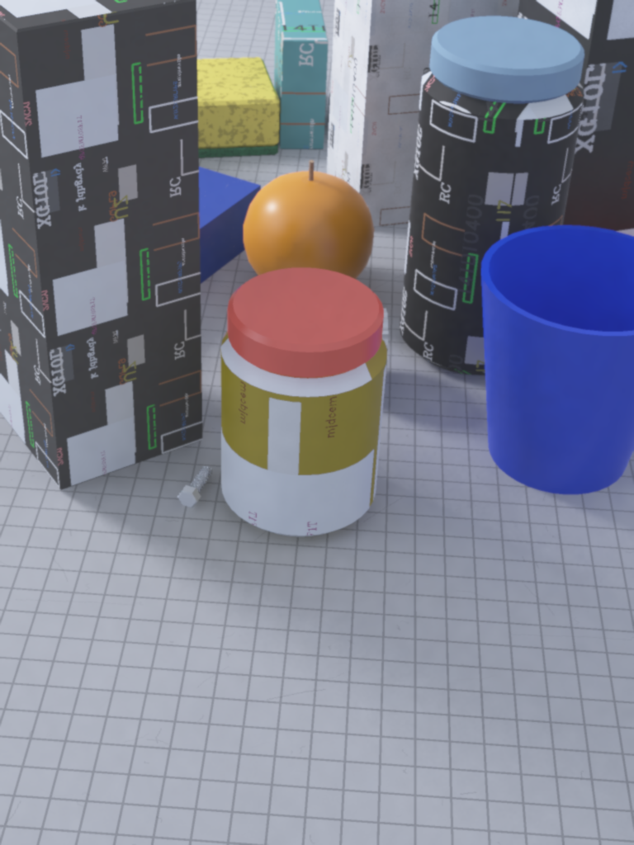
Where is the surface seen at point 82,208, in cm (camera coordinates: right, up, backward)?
(-8.7, 7.9, -49.3)

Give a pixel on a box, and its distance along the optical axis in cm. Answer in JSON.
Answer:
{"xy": [300, 73], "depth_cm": 80.5}

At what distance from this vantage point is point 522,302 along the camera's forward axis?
586 millimetres

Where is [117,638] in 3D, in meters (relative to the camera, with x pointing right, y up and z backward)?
(-0.074, -0.080, -0.494)

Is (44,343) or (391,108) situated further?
(391,108)

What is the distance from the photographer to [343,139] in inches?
29.80

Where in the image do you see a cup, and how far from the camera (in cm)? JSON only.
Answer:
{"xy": [556, 368], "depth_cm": 52.5}

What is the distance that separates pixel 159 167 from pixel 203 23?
21.31 inches

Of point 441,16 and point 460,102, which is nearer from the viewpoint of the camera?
point 460,102

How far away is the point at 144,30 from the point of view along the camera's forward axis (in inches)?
18.48

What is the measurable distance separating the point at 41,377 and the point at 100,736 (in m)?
0.152

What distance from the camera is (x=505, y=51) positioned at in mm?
565

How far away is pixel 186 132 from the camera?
50.2 centimetres

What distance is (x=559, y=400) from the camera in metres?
0.535

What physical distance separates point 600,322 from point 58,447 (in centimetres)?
24.2

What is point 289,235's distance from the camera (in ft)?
2.141

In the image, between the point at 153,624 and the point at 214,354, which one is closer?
the point at 153,624

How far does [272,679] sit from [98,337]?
15.2 centimetres

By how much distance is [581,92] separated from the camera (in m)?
0.581
